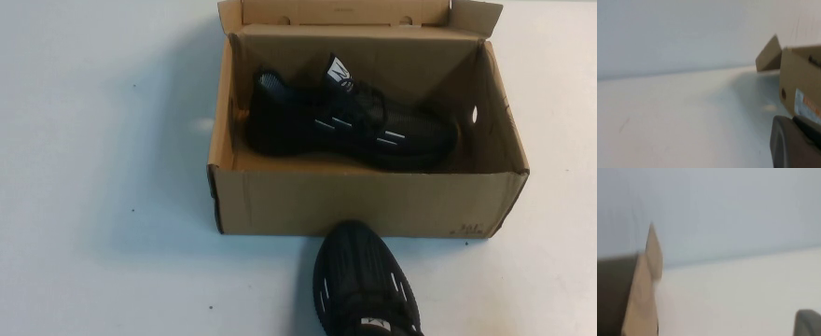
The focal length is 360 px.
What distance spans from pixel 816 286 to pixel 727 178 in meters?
0.248

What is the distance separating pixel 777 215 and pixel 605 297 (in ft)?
1.265

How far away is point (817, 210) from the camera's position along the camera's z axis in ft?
2.417

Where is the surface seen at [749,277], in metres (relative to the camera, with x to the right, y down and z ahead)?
(0.075, 0.046, 0.671)

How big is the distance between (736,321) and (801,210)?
30.3cm

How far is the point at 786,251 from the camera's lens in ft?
2.512

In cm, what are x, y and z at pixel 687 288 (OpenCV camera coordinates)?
(-3.7, 6.5, 63.9)

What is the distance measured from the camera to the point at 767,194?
706 millimetres

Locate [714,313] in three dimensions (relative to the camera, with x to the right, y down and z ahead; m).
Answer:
(0.008, 0.095, 0.555)

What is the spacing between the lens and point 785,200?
0.717 m

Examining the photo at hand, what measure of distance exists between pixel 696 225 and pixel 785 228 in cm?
17.9

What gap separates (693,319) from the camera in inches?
21.40

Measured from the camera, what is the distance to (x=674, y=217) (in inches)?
27.39

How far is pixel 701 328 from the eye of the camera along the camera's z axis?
0.519 m

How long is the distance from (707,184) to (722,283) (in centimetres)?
18.5

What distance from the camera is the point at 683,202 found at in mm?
686

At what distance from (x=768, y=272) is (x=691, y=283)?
146mm

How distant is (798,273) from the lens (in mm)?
671
